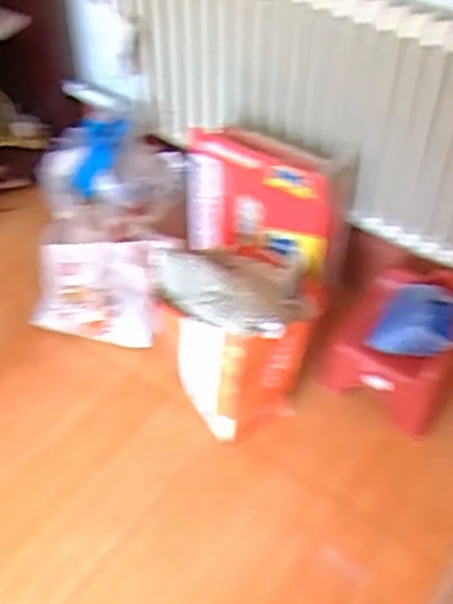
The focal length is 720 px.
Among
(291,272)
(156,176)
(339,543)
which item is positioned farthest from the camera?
(156,176)

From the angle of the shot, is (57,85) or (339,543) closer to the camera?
(339,543)

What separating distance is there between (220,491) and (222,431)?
0.131 metres

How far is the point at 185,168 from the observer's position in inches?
70.99

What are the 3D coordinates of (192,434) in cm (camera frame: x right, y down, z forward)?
(-7.5, 29.5, 161.0)

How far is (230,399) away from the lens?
5.067 feet

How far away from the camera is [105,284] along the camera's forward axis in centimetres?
169.0

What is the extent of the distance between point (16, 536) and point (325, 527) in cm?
63.2

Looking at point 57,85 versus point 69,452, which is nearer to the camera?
point 69,452

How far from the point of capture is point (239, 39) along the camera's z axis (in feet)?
5.035

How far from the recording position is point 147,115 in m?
1.876

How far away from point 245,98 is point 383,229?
429 millimetres

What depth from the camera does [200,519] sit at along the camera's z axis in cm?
150.3

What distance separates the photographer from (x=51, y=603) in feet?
4.609

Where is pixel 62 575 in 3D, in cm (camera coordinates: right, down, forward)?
(-32.3, 54.1, 144.2)

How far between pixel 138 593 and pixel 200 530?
17.1cm

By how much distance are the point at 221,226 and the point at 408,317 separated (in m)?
0.504

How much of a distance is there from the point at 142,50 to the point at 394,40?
67.5cm

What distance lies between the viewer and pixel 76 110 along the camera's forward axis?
2.077 metres

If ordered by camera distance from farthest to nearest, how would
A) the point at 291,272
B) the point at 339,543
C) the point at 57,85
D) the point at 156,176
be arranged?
the point at 57,85 > the point at 156,176 > the point at 291,272 > the point at 339,543

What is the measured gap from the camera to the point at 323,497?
150.1 cm

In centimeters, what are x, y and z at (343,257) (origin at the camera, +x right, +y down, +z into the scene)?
(27.7, -10.4, 169.5)

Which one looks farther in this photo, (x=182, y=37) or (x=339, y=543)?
(x=182, y=37)
